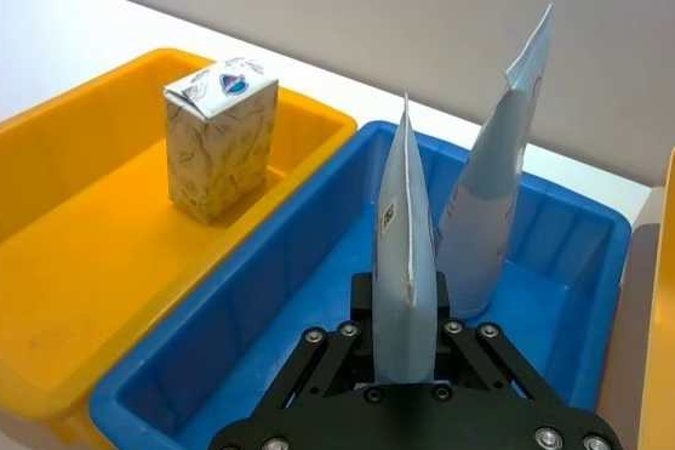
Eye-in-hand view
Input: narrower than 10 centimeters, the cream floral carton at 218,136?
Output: Yes
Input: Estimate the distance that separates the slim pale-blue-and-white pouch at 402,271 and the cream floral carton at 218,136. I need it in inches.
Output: 6.5 inches
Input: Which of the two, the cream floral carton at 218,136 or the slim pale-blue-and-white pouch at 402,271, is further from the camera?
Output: The cream floral carton
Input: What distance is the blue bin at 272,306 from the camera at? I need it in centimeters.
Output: 25.7 centimeters
